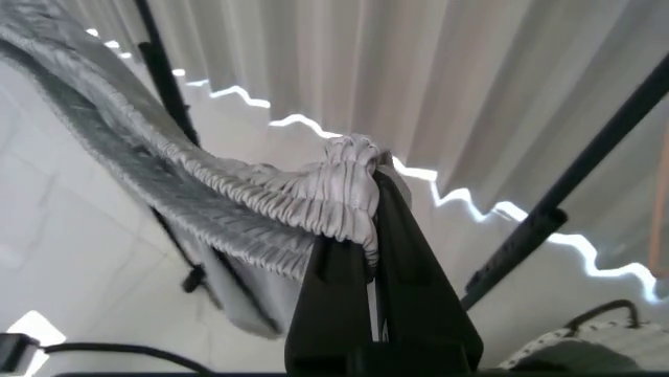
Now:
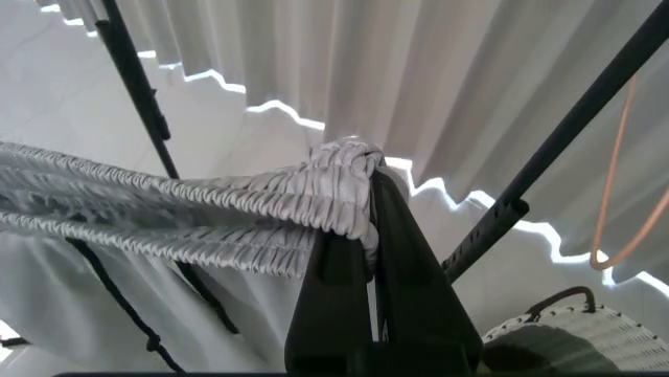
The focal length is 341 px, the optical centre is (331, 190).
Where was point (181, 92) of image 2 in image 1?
[208, 108]
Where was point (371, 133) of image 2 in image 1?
[394, 143]
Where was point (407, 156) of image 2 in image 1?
[431, 166]
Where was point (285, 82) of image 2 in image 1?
[308, 93]
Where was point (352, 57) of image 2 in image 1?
[375, 69]
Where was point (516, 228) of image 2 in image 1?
[549, 240]
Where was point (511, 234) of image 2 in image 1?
[544, 246]
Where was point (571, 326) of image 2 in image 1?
[613, 342]
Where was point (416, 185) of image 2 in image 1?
[441, 196]
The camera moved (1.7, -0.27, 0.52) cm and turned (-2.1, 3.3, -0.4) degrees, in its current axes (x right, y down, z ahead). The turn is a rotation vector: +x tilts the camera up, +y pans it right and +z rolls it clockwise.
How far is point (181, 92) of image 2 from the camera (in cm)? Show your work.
Same point in image 1: (208, 108)
Lens distortion: small
With the camera's turn undone = (208, 108) rotated by (2.1, -3.3, 0.4) degrees = (185, 92)
Parallax in x = 185 − 181 = 4 px, too small to triangulate
Depth ≈ 163.4 cm
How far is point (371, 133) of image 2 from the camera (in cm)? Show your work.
Same point in image 1: (394, 143)
Lens distortion: small
With the camera's turn undone = (394, 143) rotated by (2.1, -3.3, 0.4) degrees = (375, 131)
Parallax in x = 375 − 371 = 4 px, too small to triangulate
Depth ≈ 142.9 cm
